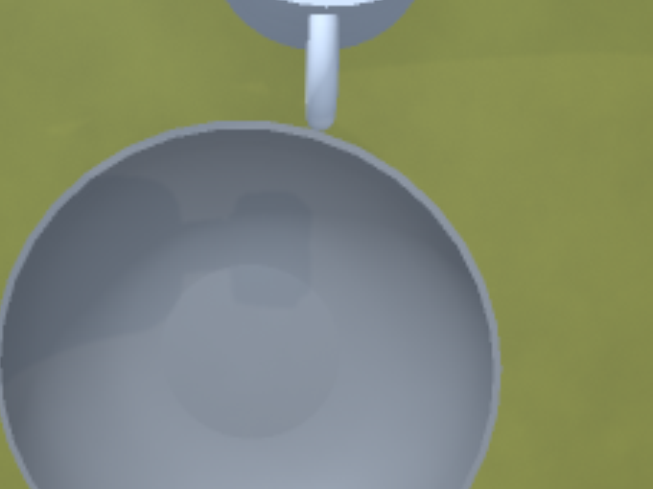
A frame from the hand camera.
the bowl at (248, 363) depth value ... 318mm.
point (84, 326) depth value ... 301mm.
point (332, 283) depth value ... 315mm.
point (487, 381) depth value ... 275mm.
